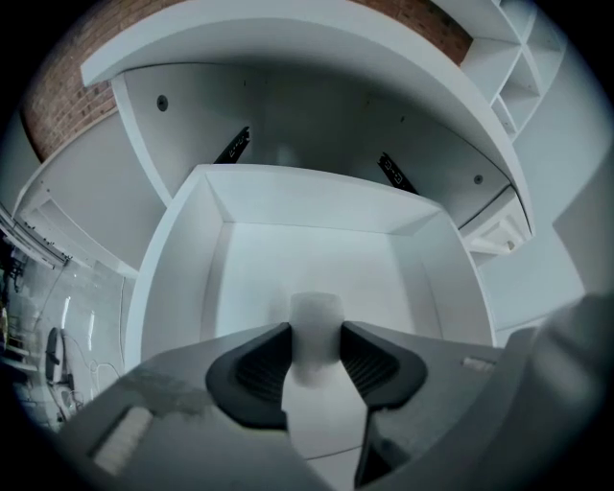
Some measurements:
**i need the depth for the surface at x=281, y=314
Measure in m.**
0.134 metres

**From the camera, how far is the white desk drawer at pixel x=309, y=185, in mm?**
137 millimetres

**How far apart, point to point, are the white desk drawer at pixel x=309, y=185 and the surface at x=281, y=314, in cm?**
13.1 centimetres

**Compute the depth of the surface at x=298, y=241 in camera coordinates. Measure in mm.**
175 millimetres

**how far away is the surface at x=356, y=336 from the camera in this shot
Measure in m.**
0.083 metres

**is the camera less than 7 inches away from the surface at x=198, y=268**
Yes

